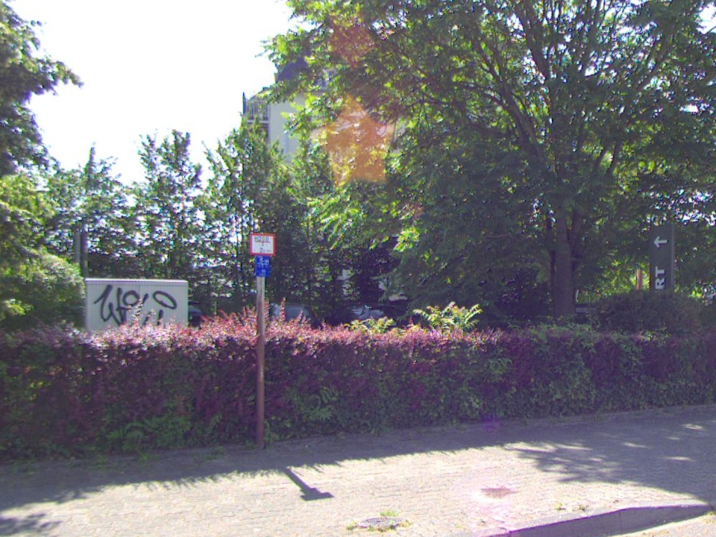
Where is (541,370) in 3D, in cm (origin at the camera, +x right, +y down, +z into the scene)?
(236, 126, 918)

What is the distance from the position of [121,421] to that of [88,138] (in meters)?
26.5

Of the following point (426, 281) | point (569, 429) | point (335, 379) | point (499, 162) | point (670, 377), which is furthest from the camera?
point (426, 281)

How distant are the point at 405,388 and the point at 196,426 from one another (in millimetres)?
2265

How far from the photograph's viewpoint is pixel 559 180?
12.8 meters

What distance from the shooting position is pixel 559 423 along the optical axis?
8.72 m

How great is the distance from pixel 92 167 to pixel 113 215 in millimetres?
2274

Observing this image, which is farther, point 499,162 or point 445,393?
point 499,162

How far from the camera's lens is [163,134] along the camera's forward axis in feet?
103

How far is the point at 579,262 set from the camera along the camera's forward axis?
1453 cm

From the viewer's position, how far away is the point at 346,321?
8.17 meters

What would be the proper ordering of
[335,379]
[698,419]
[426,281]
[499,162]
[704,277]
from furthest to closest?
[704,277], [426,281], [499,162], [698,419], [335,379]

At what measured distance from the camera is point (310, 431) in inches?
303

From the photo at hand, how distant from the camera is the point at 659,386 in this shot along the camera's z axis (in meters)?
10.2

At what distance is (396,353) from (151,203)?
24.5 metres

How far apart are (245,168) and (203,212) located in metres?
2.38

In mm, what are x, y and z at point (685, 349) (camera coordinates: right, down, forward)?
(4876, 1147, 10397)

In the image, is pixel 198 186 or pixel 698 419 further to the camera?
pixel 198 186

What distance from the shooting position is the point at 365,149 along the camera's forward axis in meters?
18.5

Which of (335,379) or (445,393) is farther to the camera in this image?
(445,393)

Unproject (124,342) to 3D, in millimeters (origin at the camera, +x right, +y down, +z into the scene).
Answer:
(-2073, 653, 6920)

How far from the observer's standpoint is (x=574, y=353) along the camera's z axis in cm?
923

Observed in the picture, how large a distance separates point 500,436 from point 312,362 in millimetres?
2215
